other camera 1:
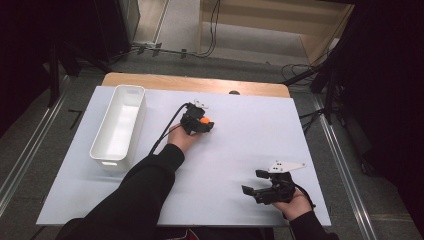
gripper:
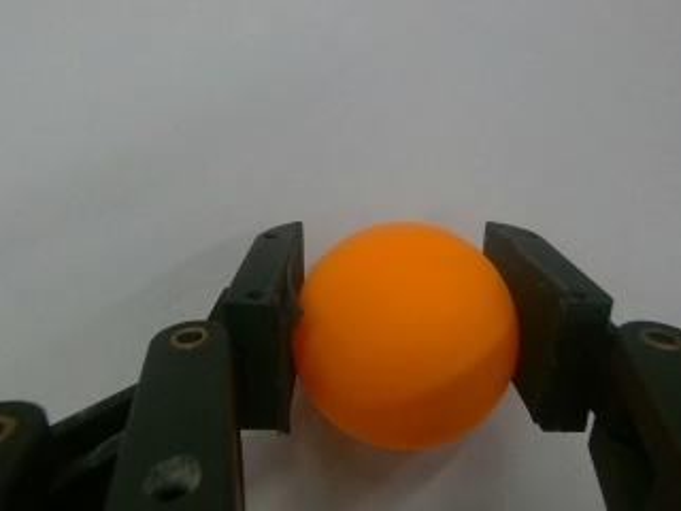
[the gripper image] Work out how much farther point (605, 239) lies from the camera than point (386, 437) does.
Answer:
2.3 inches
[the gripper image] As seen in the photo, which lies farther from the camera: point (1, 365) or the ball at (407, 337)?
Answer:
point (1, 365)
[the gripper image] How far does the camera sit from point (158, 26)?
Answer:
6.0 inches
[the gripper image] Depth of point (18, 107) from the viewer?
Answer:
5.3 inches
